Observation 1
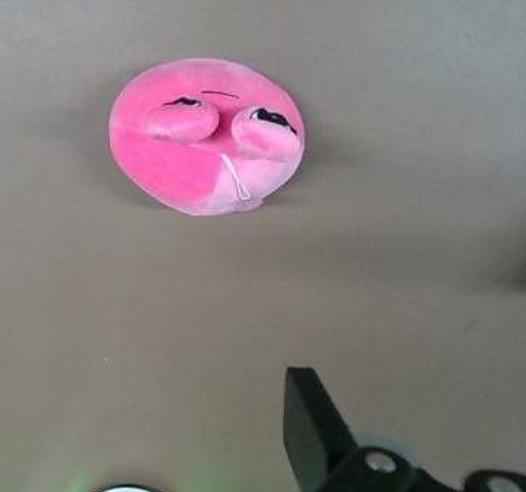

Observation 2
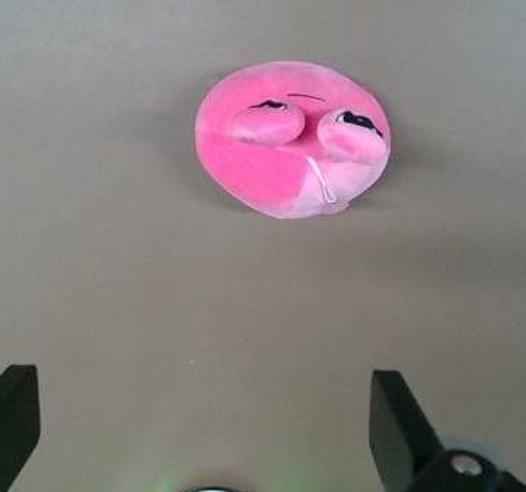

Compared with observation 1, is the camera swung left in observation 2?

yes

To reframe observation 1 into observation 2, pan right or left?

left

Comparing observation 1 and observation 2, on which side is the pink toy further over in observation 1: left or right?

left

